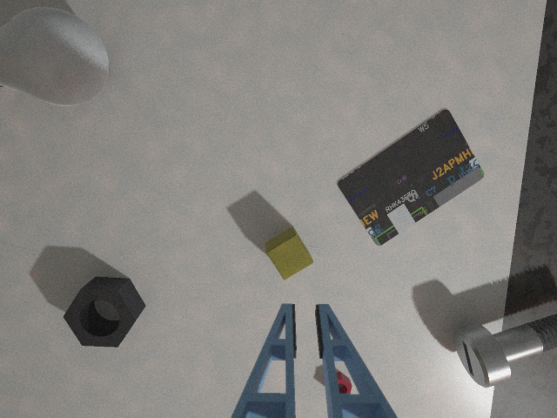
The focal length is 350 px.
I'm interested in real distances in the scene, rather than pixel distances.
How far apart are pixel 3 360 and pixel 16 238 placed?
3.52 inches

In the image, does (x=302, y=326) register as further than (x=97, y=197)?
Yes

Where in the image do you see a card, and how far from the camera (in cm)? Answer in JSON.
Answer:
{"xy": [412, 178], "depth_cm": 23.2}

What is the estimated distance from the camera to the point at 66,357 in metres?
0.244

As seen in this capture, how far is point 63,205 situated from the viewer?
8.85 inches

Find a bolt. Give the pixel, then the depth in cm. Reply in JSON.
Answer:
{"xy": [502, 348], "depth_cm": 23.0}

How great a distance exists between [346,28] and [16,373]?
0.320 metres

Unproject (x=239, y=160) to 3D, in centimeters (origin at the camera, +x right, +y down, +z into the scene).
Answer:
(-2.5, -3.1, 22.5)

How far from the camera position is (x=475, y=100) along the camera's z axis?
0.226 m

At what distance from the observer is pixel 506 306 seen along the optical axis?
0.835 feet

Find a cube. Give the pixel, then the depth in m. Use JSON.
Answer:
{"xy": [288, 253], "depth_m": 0.216}

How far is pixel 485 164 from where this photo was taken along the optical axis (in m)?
0.234

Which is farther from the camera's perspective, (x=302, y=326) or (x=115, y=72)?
(x=302, y=326)

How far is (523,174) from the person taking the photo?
23.7 cm

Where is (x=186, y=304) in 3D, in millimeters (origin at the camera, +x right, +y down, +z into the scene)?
(-63, 66, 242)

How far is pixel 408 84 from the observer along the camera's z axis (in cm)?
22.2

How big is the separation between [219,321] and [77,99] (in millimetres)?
163

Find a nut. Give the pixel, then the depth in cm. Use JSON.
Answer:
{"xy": [96, 324], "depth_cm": 23.0}

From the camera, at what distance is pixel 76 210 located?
22.6cm

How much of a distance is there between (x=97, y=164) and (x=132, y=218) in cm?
4.0
